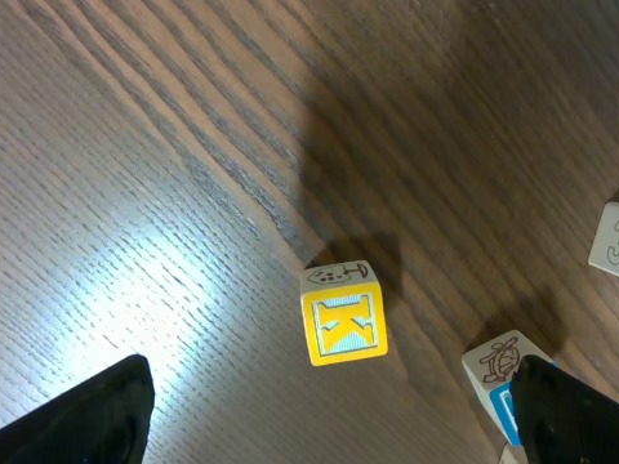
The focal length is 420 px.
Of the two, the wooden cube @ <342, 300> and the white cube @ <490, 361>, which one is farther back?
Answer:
the white cube
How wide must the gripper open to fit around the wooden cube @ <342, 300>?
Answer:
2.9 centimetres
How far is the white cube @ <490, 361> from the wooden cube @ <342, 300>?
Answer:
7.9 centimetres
